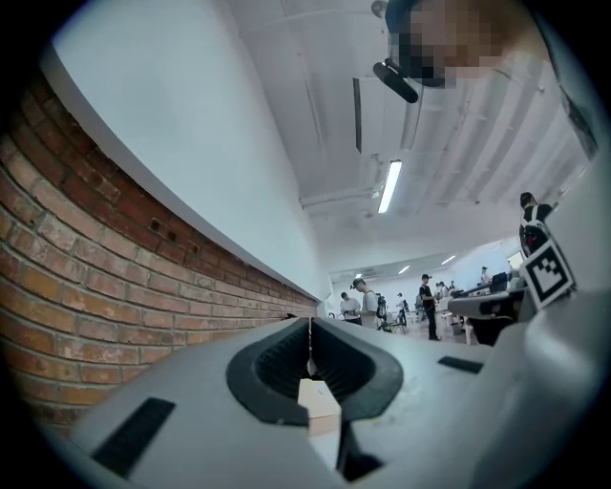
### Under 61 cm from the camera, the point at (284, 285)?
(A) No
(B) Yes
A

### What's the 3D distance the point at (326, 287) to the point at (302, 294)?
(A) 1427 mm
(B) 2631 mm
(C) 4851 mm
A

